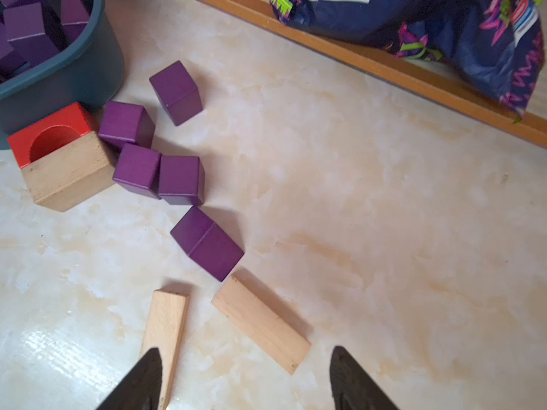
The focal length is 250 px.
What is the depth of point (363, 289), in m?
0.205
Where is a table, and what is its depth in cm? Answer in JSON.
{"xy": [349, 235], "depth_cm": 21.3}
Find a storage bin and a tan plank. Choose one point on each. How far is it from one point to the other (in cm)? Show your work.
Storage bin: at (67, 82), depth: about 18.0 cm
Tan plank: at (163, 333), depth: about 18.2 cm
Offset across the image: about 18.0 cm
Depth offset = 18.2 - 18.0 = 0.2 cm
Distance = sqrt(offset across the image^2 + depth offset^2) = sqrt(18.0^2 + 0.2^2) = 18.0 cm
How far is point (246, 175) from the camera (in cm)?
22.0
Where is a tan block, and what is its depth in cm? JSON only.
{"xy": [261, 323], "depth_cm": 18.6}
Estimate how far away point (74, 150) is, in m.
0.189
